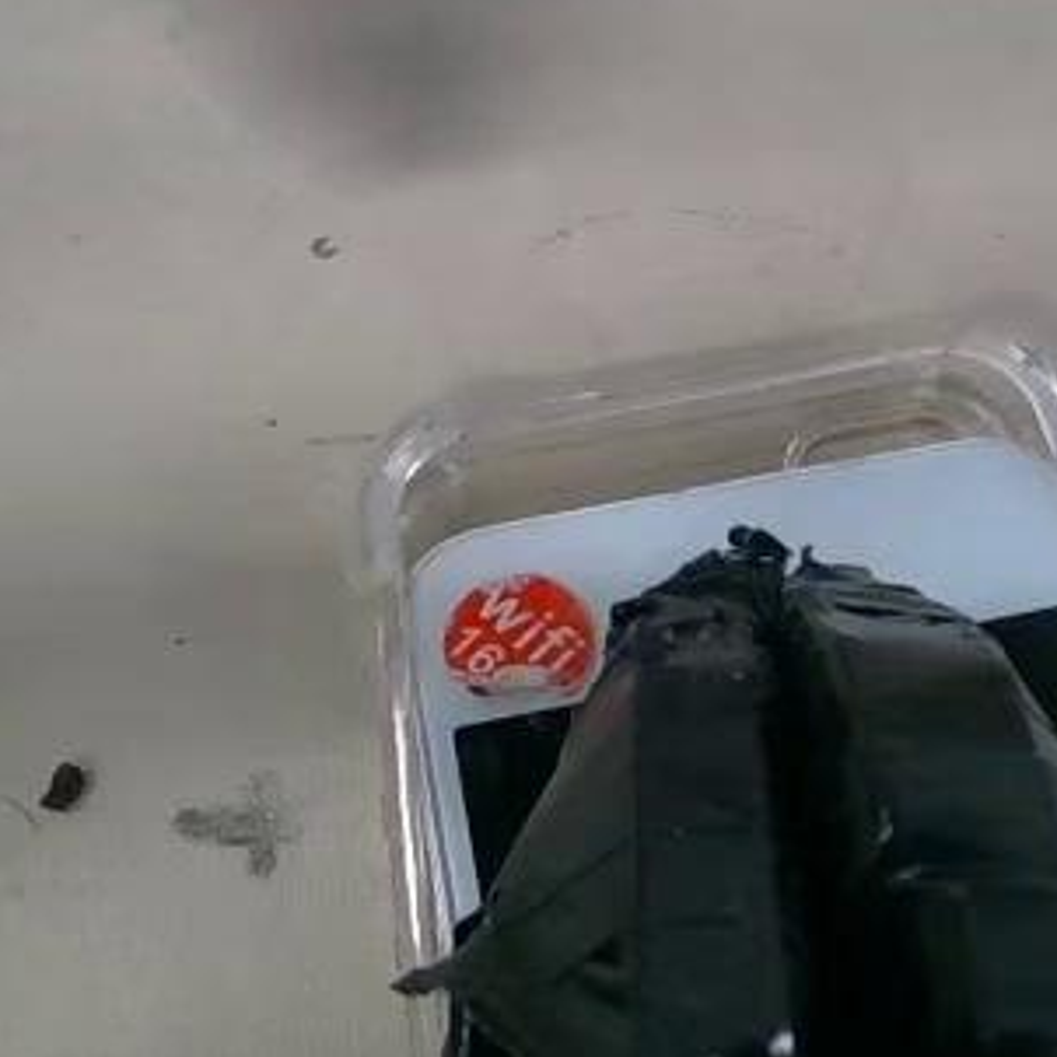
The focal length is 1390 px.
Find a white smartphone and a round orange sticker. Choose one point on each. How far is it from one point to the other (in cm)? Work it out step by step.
White smartphone: pixel (992, 554), depth ≈ 10.8 cm
Round orange sticker: pixel (519, 631), depth ≈ 10.3 cm
Offset across the image ≈ 3.7 cm
Depth offset = 10.8 − 10.3 = 0.5 cm
Total distance = √(offset across the image² + depth offset²) = √(3.7² + 0.5²) = 3.7 cm
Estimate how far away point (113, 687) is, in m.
0.10
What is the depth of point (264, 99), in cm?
12.1
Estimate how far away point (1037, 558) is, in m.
0.11
